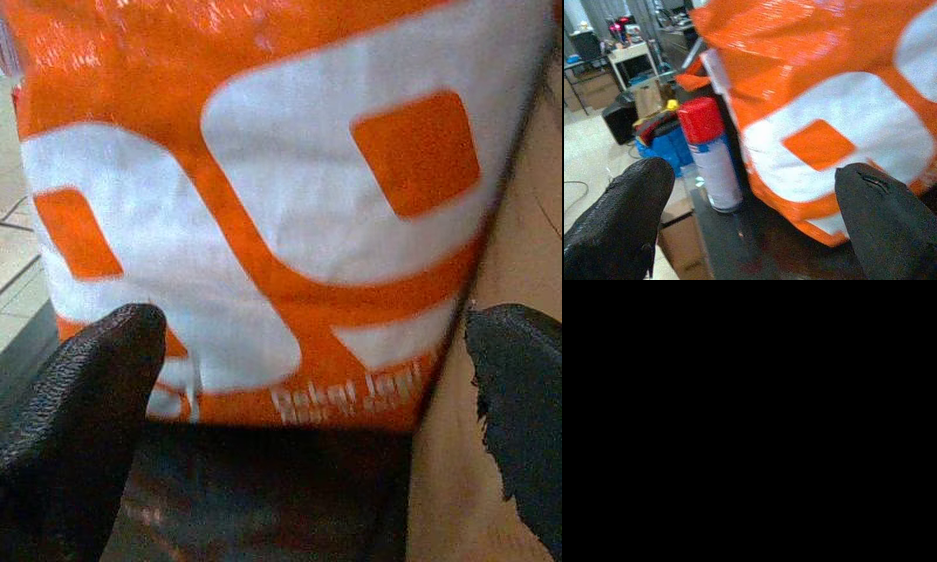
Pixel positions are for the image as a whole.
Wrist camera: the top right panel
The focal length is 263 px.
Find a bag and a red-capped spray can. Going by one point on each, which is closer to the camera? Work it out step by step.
Bag: pixel (828, 116), depth ≈ 25.2 cm
Red-capped spray can: pixel (712, 158), depth ≈ 39.0 cm
Comparison: 25.2 < 39.0
Answer: bag
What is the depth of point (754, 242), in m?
0.387
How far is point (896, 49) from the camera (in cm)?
22.9
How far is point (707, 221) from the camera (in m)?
0.449
